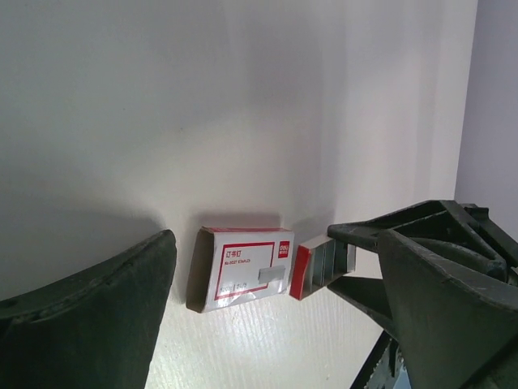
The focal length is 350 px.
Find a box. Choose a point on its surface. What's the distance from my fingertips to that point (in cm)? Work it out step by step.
Where the fingertips would meet: at (275, 238), depth ≈ 14.9 cm
Box: at (240, 271), depth ≈ 17.7 cm
Ahead = object depth − fingertip depth = 17.7 − 14.9 = 2.8 cm
Right of the fingertips ≈ -1.8 cm
Down from the fingertips ≈ 2.0 cm
Distance = √(ahead² + right² + down²) = √(2.8² + (-1.8)² + 2.0²) = 3.9 cm
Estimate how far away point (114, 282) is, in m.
0.095
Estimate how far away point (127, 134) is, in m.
0.128
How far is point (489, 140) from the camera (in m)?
0.678
